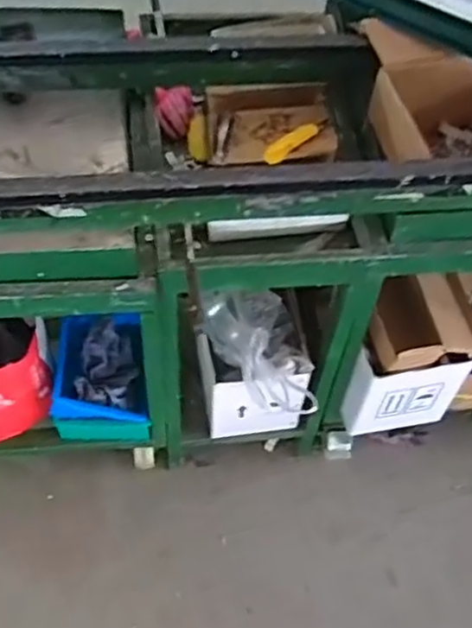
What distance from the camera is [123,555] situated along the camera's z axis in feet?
4.856

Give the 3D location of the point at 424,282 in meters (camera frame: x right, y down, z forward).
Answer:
(0.400, -0.057, 1.422)

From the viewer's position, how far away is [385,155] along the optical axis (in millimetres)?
1177

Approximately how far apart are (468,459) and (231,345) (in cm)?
79.4

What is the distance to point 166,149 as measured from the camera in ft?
4.209

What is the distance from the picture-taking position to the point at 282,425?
145.0 cm

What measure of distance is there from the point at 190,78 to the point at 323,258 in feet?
1.354

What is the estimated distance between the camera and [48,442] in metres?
1.511

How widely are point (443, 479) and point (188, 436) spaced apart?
0.689 meters

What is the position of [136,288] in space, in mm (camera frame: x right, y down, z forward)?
(-160, -34, 1056)

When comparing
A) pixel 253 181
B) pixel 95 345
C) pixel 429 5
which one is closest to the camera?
pixel 253 181

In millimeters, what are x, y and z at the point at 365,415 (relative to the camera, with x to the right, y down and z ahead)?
(284, 230, 1427)

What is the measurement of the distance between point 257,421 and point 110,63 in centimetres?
74.5

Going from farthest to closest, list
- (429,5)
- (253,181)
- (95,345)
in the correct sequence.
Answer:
(95,345)
(429,5)
(253,181)

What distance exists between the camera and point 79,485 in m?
1.563

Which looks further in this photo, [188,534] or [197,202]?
[188,534]

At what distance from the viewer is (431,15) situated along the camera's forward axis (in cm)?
127.6

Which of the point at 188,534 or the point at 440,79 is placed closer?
the point at 440,79

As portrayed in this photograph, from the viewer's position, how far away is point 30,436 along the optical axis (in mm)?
1491

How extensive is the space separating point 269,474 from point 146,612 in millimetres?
435

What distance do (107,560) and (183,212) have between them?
87.9cm

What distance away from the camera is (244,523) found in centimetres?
152.6

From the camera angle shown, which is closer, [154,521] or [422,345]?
[422,345]
